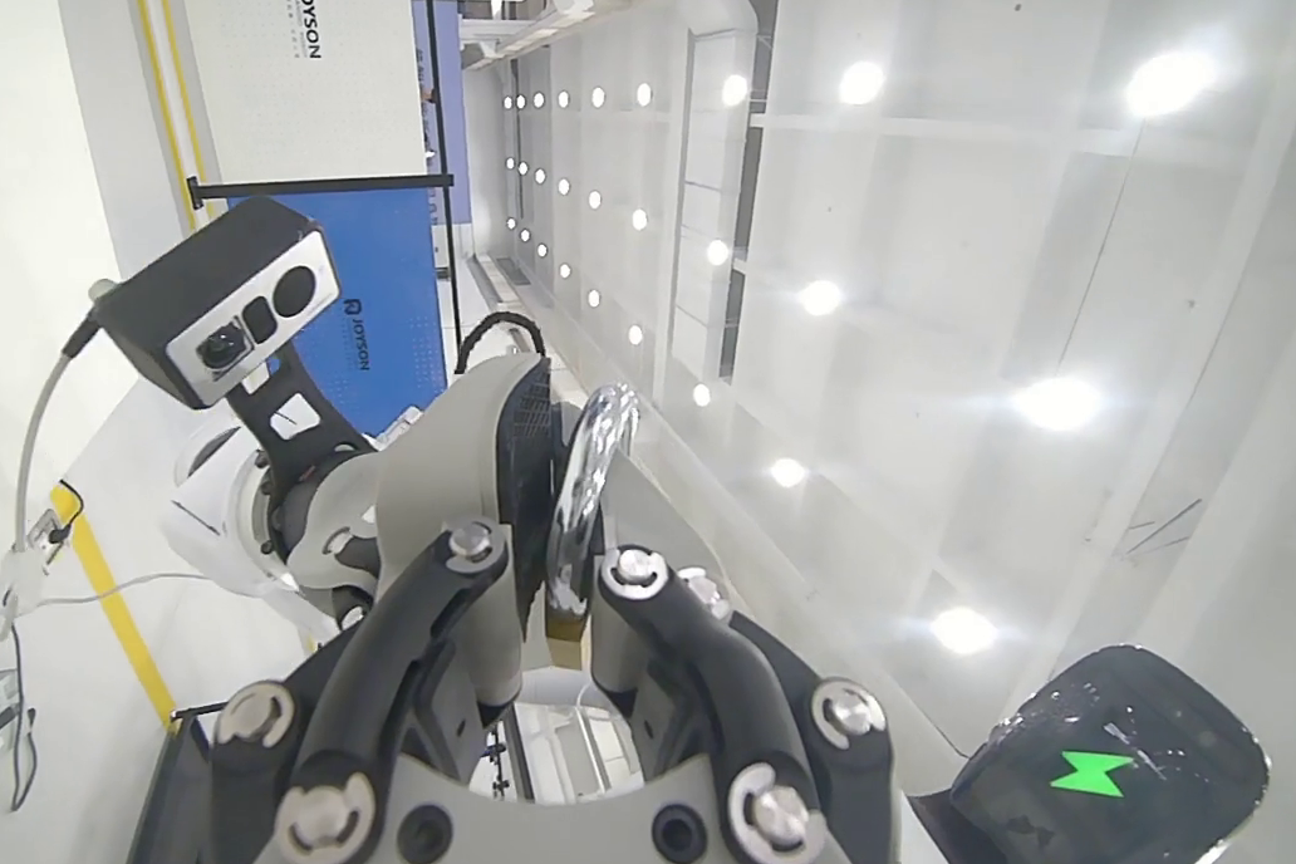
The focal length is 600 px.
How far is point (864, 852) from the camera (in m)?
0.06
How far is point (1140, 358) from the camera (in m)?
3.40
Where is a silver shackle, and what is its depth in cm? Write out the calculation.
Position in the image: (595, 461)
Edge pixels: (555, 608), (616, 385)
Size in the image = √((616 − 555)² + (608 − 385)²) = 231 px
Real size ≈ 4.7 cm
Distance = focal length × real size / size in the image = 600 × 4.7 / 231 = 12.2 cm
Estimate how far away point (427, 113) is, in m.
2.76
